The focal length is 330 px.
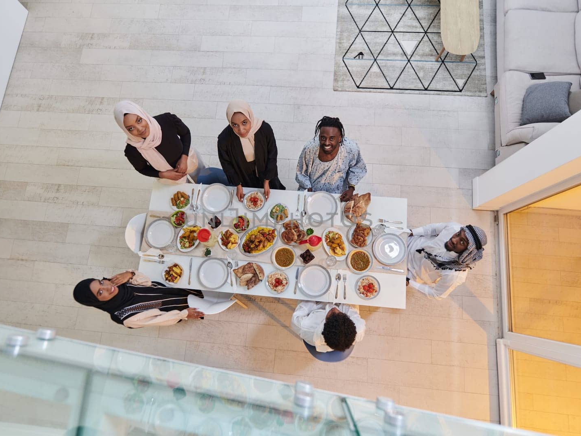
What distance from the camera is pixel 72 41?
4.38m

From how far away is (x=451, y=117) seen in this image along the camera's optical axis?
4.04 metres

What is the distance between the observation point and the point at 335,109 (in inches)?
160

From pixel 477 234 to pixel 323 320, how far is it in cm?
131

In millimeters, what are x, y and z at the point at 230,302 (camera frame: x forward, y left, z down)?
(2863, 529, 735)

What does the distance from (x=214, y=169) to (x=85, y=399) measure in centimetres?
228

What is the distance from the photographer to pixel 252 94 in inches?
163

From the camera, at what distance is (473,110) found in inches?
159

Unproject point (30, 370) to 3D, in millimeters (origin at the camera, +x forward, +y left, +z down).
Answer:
(1587, 1290, 756)

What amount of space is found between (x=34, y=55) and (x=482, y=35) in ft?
19.2

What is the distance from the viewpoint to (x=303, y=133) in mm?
4026

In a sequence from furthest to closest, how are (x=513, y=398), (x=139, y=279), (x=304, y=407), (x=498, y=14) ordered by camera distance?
(x=498, y=14) > (x=513, y=398) > (x=139, y=279) > (x=304, y=407)

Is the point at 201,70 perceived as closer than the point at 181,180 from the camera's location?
No

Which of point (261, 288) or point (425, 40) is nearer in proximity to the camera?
point (261, 288)

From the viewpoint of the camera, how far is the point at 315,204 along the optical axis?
298 centimetres

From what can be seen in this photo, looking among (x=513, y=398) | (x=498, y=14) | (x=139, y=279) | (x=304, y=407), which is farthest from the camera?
(x=498, y=14)

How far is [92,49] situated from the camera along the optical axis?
4.34 m

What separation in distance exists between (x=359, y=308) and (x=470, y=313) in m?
1.13

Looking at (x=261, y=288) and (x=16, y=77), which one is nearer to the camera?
(x=261, y=288)

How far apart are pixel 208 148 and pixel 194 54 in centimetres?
135

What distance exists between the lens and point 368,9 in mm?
4364

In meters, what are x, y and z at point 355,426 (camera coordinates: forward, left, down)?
(1.47, -0.28, 0.91)

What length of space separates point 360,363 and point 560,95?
3.25m
